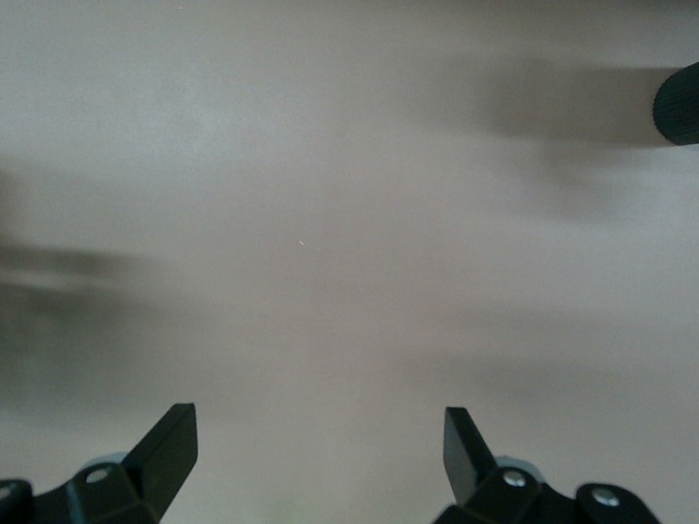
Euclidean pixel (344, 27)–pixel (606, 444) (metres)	0.681
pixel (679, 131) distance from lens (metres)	0.501
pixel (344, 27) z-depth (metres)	0.532
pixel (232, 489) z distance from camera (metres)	0.639
